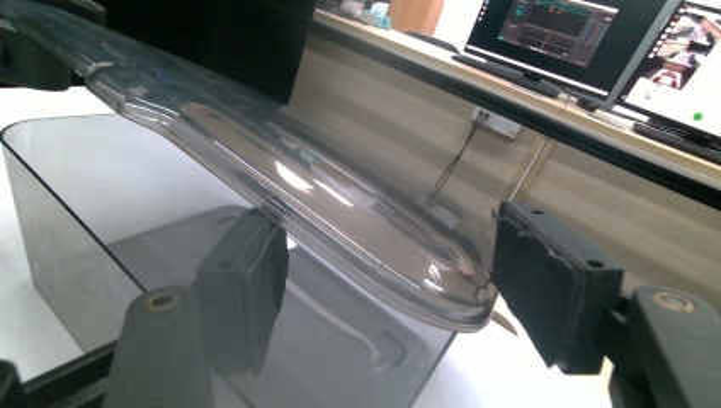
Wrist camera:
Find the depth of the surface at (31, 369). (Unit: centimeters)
18.4 centimeters

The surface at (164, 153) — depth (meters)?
0.261 meters

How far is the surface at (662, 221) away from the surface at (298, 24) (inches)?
51.9 inches

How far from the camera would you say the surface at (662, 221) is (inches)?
45.4 inches

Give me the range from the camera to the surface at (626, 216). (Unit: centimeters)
120.1 centimeters

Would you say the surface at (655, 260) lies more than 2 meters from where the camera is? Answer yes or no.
No

